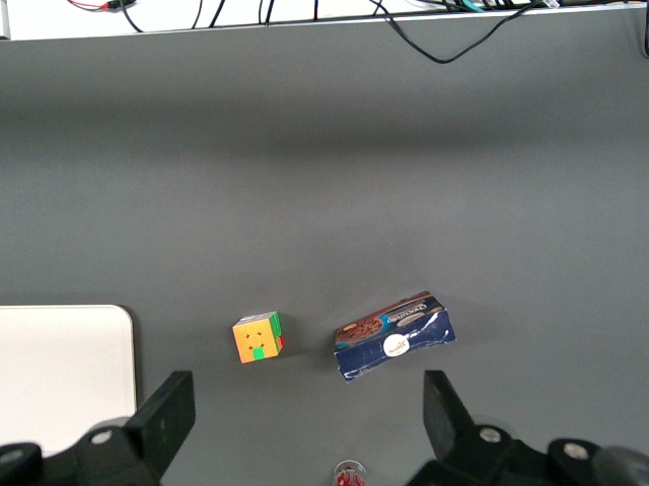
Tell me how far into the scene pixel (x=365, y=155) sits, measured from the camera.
622 millimetres
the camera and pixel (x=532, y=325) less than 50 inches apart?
Yes
